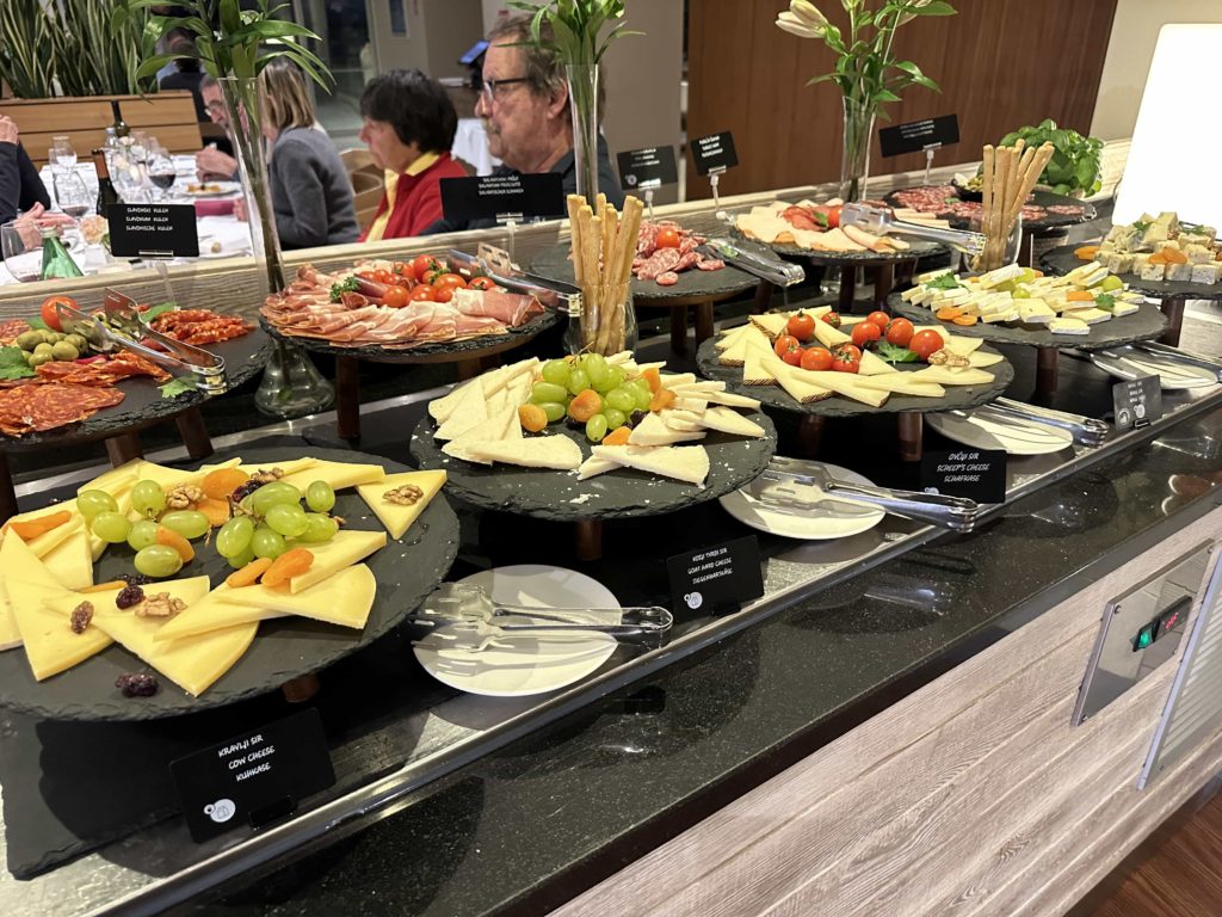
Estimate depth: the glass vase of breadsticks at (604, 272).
Approx. 1.271 m
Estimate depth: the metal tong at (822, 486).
Approx. 1.167 m
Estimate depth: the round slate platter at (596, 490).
Approx. 1.015 m
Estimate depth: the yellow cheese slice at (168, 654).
Approx. 0.823 m
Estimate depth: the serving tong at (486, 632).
Approx. 0.970 m
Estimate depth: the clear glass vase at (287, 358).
Approx. 1.392 m
